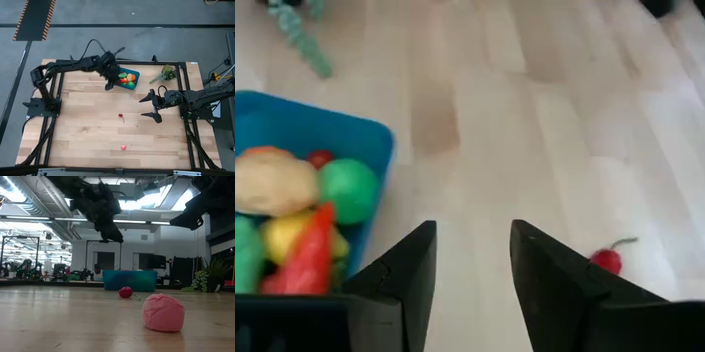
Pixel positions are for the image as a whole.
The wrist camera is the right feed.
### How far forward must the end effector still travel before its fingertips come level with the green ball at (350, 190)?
11.2 centimetres.

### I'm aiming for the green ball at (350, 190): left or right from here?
Left.

